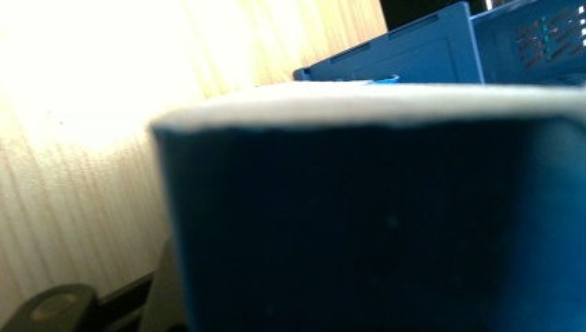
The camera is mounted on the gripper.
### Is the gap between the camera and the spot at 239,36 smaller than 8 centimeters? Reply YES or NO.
NO.

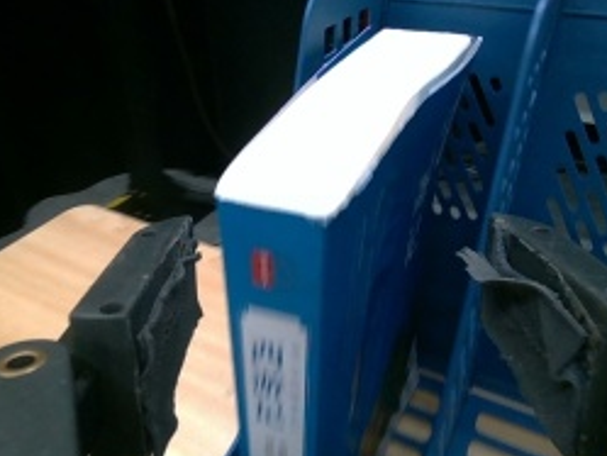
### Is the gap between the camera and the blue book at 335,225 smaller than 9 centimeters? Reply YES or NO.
NO.

